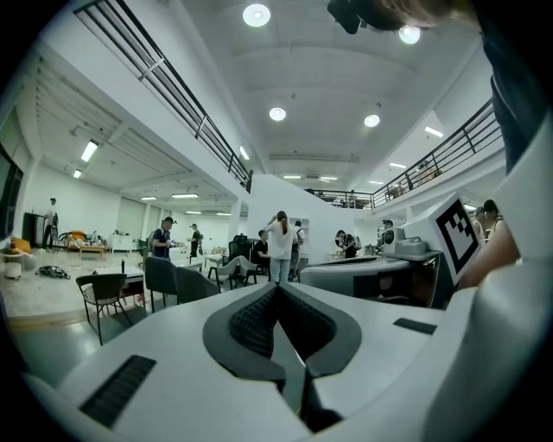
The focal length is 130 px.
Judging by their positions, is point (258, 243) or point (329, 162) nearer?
point (258, 243)

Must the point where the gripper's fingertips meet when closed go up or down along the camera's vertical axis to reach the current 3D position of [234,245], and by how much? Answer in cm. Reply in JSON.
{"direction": "down", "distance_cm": 54.2}

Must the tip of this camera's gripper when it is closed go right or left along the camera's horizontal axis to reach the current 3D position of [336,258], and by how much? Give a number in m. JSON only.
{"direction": "right", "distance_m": 2.005}

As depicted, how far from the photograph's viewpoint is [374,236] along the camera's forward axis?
6.241m

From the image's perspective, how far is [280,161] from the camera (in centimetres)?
817.0

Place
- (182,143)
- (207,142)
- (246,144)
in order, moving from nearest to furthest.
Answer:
1. (182,143)
2. (207,142)
3. (246,144)

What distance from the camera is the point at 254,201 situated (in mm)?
5254

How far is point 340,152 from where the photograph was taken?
256.69 inches

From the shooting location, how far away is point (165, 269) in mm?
1070

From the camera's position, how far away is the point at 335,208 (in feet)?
16.103

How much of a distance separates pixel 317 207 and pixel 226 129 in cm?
423.7

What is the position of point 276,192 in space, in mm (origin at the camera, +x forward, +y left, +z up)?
(5162, -11, 1065)

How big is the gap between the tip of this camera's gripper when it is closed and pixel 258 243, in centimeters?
324.9

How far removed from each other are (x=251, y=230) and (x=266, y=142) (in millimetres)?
4811

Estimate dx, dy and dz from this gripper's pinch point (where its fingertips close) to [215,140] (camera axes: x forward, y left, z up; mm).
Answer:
(2995, 1686, 2215)

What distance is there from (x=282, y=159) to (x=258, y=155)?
2166 mm

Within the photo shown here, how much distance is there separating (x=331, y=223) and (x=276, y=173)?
6.445m

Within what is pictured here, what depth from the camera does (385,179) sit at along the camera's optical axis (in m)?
7.475

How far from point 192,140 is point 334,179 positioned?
9.409 metres

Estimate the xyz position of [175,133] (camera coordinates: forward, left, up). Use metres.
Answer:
(1.603, 1.648, 1.399)

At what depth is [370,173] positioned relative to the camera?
710.9 centimetres

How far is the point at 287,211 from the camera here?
4902 millimetres

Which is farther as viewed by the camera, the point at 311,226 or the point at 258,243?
the point at 311,226

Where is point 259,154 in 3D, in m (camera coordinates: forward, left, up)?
(6.318, 0.874, 3.331)

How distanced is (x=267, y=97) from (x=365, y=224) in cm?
754.0

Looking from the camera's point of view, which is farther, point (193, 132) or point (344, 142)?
point (344, 142)

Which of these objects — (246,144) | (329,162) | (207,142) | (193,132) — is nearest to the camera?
(193,132)
